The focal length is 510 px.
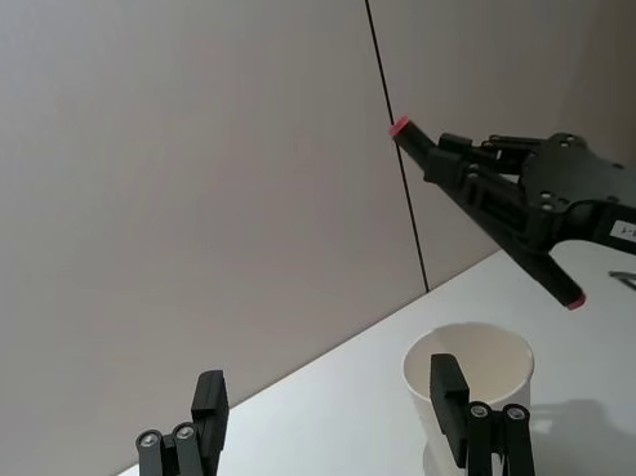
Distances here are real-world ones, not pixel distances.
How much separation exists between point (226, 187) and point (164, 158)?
0.213 ft

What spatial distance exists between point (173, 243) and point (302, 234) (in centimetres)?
13.5

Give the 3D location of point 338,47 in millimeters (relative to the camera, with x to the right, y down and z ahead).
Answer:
(21, -194, 506)

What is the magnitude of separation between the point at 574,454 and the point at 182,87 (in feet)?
1.433

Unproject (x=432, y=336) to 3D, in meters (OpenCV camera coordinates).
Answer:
(0.083, 0.071, 0.376)

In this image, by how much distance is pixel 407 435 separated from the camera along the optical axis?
453 mm

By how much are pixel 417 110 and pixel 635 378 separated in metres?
0.336

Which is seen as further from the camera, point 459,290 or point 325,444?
point 459,290

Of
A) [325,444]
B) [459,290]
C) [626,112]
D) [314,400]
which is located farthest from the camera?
[626,112]

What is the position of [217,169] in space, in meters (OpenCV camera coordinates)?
(-0.095, -0.064, 0.473)

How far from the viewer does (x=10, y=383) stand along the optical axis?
1.403 feet

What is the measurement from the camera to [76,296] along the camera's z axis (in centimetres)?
43.7

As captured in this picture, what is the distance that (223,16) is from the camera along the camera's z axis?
1.452 feet

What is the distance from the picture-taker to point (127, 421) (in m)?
0.486

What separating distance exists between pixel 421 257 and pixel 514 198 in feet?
1.282

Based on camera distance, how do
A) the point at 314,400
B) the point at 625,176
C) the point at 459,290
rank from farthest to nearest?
the point at 459,290
the point at 314,400
the point at 625,176

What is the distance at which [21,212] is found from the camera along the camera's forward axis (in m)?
0.400

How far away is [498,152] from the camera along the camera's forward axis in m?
0.269

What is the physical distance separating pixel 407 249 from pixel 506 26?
0.299 metres

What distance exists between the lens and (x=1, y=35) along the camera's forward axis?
36.5 cm

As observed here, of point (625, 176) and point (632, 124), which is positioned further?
point (632, 124)

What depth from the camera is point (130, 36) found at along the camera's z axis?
0.409m

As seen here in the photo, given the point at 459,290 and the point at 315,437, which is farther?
the point at 459,290
